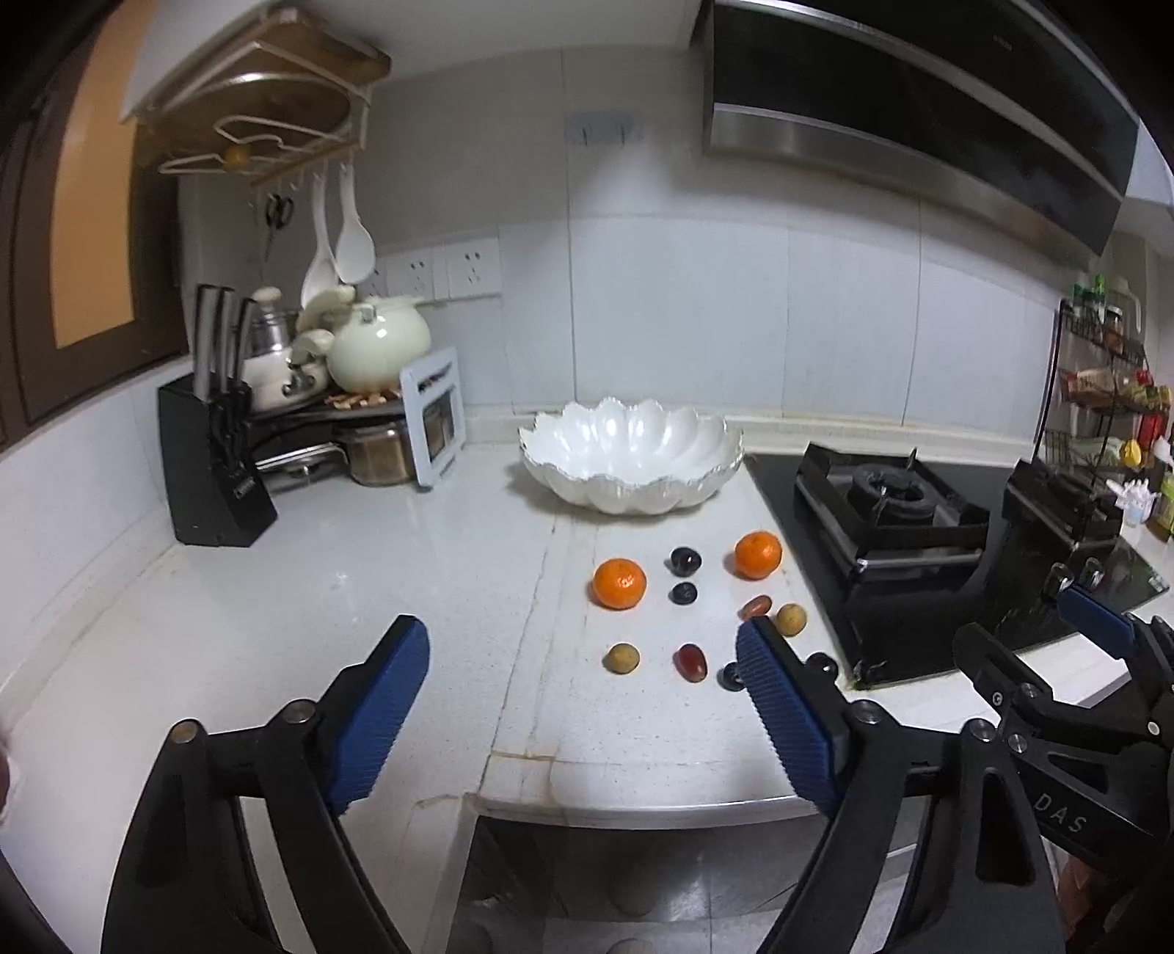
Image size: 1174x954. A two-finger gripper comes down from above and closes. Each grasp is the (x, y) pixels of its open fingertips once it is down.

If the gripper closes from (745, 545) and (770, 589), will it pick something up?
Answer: Yes

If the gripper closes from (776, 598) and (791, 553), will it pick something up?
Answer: No

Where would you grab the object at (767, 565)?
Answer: [[713, 562], [795, 564]]

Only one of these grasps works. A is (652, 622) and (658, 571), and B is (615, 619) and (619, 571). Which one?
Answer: B

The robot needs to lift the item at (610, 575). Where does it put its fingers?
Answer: [[573, 597], [665, 589]]

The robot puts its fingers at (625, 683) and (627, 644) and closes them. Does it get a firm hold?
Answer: Yes

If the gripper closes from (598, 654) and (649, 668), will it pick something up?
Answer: Yes

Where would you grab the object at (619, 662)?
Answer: [[604, 642], [645, 684]]

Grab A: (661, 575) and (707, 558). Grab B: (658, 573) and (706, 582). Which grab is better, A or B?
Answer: A

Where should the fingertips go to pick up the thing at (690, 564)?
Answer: [[661, 564], [707, 571]]

